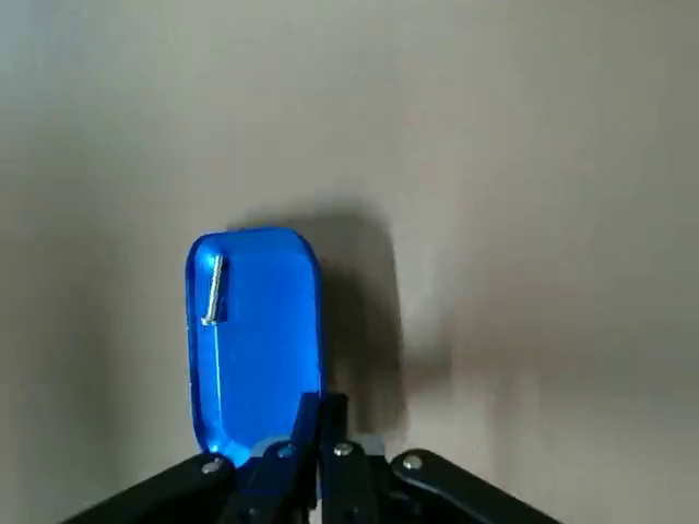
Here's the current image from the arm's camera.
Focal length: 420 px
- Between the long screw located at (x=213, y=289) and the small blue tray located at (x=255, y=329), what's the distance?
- About 0.023 m
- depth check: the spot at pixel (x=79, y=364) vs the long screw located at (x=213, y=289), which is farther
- The spot at pixel (x=79, y=364)
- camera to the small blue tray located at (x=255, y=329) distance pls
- About 0.168 m
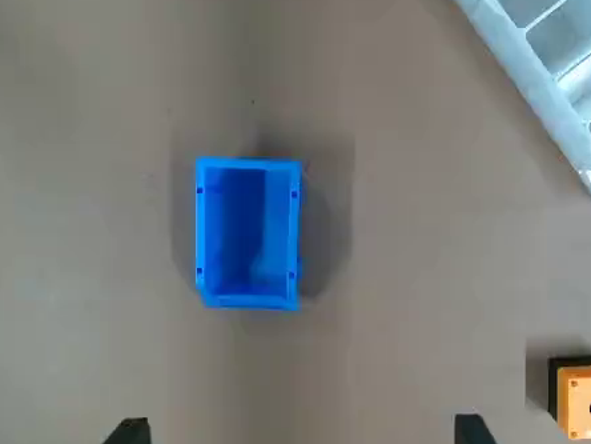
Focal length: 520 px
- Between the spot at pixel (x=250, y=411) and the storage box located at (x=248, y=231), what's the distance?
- About 0.240 m
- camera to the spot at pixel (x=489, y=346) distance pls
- About 0.631 m
